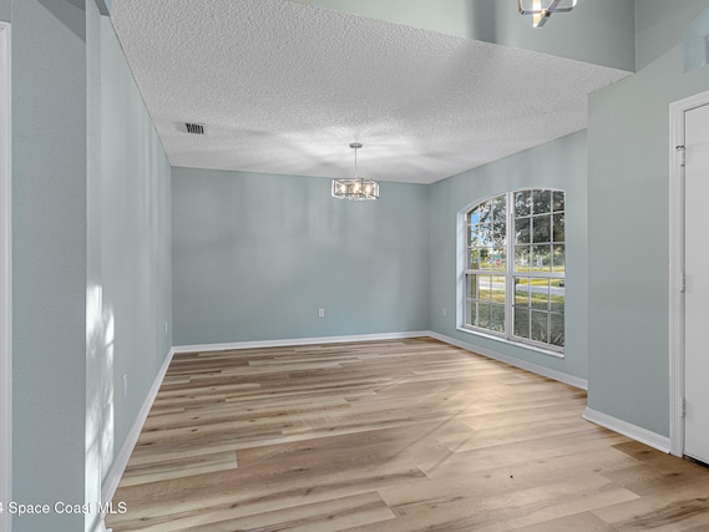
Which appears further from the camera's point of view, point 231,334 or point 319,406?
point 231,334

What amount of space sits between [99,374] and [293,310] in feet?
12.9

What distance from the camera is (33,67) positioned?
1451 mm

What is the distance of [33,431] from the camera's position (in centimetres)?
146

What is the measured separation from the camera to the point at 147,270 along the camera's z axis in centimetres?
312

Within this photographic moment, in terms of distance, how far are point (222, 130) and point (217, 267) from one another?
7.27ft

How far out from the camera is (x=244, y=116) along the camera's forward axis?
333 cm

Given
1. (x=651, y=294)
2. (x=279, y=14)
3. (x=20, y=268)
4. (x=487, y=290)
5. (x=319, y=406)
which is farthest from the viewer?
(x=487, y=290)

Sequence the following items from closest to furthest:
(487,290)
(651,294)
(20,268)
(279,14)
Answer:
1. (20,268)
2. (279,14)
3. (651,294)
4. (487,290)

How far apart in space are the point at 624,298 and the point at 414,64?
7.15ft

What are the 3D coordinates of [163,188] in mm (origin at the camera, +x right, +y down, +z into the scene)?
(-2120, -860, 4250)

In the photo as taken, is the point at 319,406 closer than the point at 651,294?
No

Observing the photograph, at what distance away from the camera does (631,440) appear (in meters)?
2.59

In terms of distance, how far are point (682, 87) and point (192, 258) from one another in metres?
5.22

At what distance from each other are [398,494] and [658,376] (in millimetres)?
1888

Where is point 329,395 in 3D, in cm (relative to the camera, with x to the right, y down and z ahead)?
(-23, 118, 348)

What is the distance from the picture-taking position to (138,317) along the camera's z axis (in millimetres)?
2758

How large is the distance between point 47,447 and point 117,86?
6.08 ft

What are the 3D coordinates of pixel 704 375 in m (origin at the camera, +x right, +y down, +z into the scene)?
(2.08, 0.65, 2.25)

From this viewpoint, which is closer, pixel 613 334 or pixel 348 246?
pixel 613 334

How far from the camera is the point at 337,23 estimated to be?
6.74 ft

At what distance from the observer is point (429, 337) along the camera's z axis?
6.21 metres

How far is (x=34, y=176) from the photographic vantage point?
1.46 m
